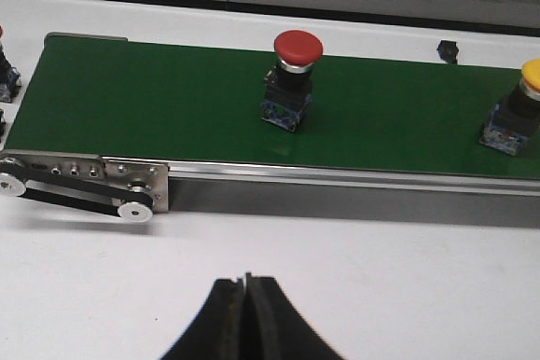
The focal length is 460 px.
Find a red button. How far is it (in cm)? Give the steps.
Pixel: (298, 47)
Edge pixels: (274, 48), (322, 48)
Size in the image = 322 − 274 = 48 px
Real size ≈ 3.7 cm
Depth = focal length × real size ÷ size in the image = 460 × 3.7 ÷ 48 = 35.5 cm
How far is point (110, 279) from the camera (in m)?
0.376
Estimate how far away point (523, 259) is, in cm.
42.3
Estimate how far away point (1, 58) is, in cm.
45.2
